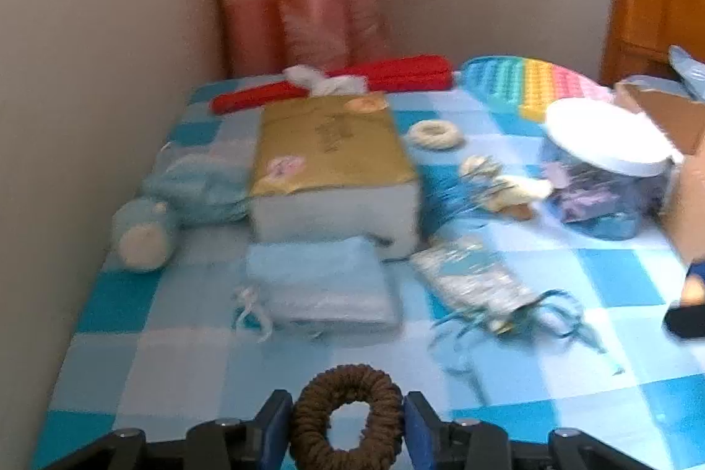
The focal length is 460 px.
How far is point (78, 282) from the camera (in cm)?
26.7
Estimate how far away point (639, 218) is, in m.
0.294
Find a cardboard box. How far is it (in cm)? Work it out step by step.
Pixel: (335, 173)
Opposite edges: (254, 170), (417, 177)
Span in pixels = √((417 − 254)² + (177 − 170)²) = 163 px
Real span ≈ 9.3 cm
Depth = focal length × real span / span in pixels = 460 × 9.3 / 163 = 26.2 cm
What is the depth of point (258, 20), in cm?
59.4
